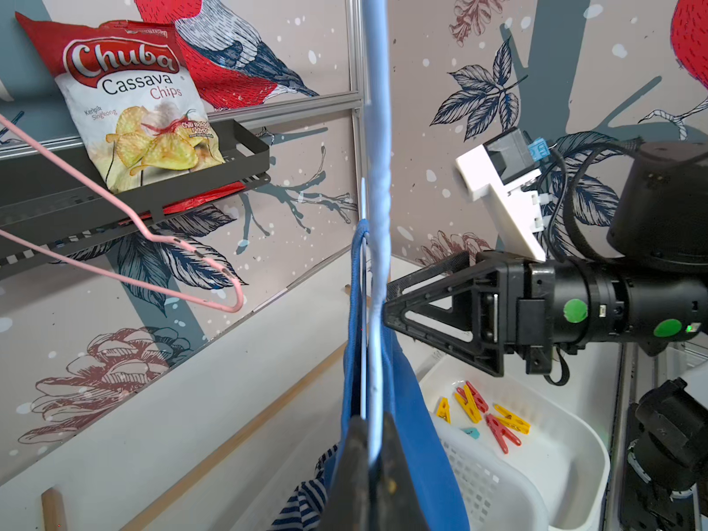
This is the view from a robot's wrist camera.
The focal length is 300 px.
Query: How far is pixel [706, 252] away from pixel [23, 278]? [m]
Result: Roughly 0.772 m.
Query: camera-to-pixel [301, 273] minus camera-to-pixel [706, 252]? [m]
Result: Roughly 0.749 m.
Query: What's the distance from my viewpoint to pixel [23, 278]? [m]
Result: Roughly 0.475 m.
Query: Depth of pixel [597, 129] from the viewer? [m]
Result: Roughly 0.536 m.
